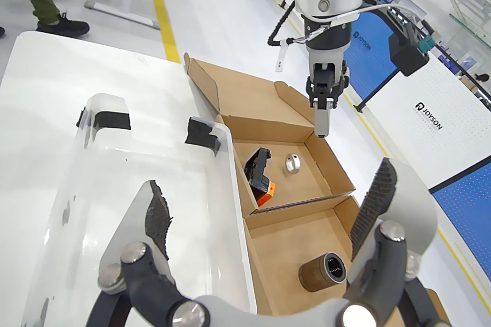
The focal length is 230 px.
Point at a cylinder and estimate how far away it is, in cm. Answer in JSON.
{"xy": [325, 271], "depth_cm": 36.0}
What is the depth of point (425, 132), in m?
2.554
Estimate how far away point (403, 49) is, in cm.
25.3
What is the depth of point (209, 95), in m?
0.476
